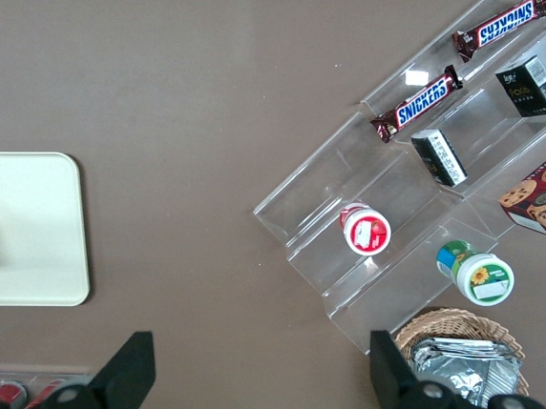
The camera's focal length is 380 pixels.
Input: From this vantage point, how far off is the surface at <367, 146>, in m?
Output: 0.593 metres
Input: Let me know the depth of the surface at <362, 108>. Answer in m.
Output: 0.581 metres
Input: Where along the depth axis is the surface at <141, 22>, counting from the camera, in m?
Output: 0.581 metres
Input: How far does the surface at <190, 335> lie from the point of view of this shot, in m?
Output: 0.662 metres
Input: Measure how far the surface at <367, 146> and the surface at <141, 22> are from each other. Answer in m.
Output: 0.392 metres
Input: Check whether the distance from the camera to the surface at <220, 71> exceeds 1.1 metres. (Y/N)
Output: N
